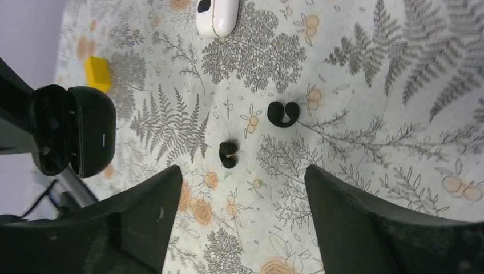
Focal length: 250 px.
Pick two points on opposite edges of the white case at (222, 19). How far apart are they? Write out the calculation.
Actual size ≈ 4.2 cm
Edge pixels: (196, 19), (237, 19)
Apparent size = 237 - 196 = 41 px
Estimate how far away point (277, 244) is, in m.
0.217
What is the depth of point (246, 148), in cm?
23.7
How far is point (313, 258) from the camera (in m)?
0.198
